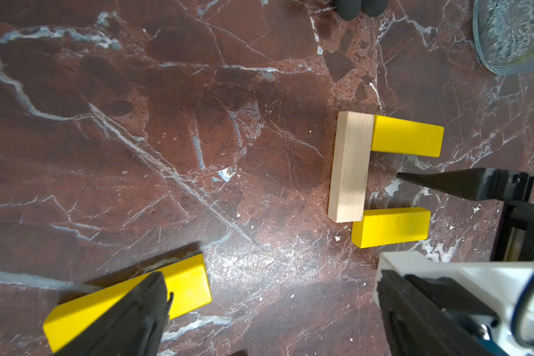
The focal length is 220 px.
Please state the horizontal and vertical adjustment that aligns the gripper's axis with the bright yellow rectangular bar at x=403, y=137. 12.3 cm to the right, 1.1 cm up.
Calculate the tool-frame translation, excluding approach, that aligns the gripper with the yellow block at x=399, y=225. 12.6 cm to the right, 6.7 cm down.
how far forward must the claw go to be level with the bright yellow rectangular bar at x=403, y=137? 13.0 cm.
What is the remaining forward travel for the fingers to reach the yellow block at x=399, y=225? 10.5 cm.
